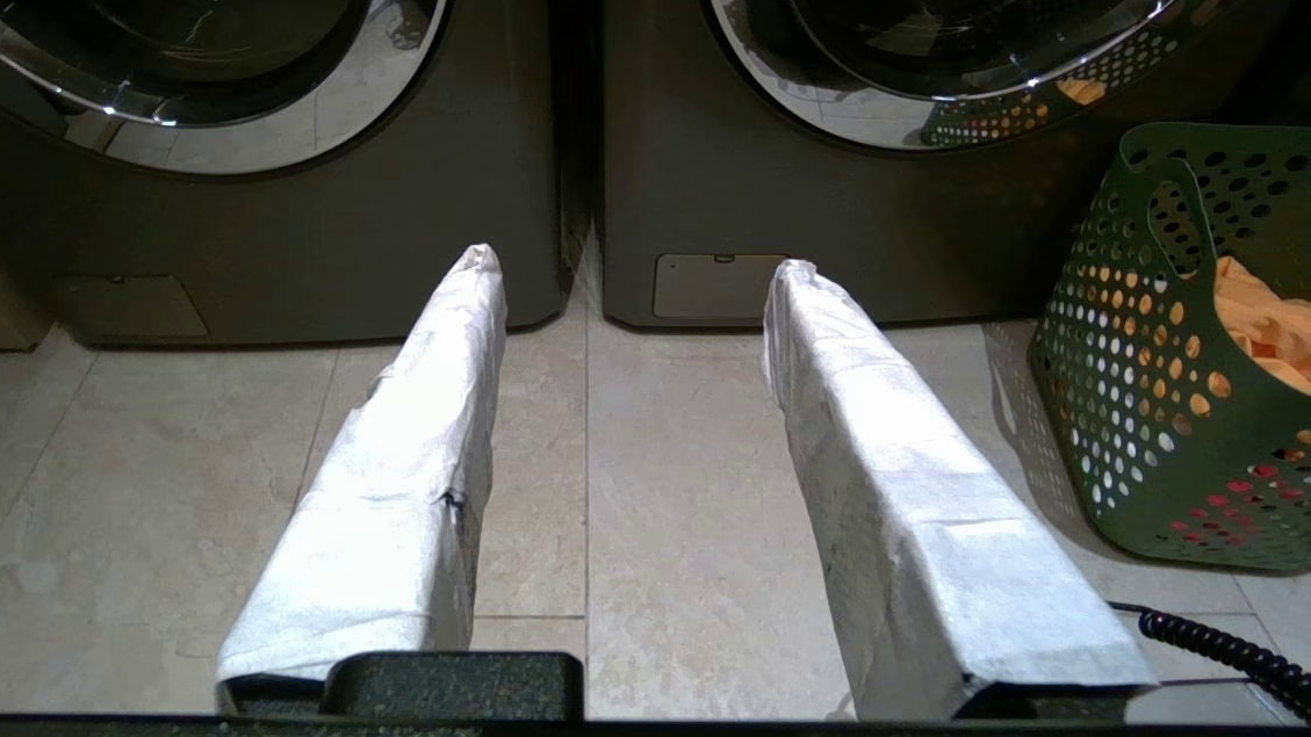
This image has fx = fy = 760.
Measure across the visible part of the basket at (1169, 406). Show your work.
Real size ≈ 45.2 cm
Edge pixels: (1169, 122), (1169, 561)
Apparent size = 561 - 122 = 439 px
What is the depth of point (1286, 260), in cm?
83.3
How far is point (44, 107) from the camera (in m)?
0.71
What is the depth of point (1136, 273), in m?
0.72
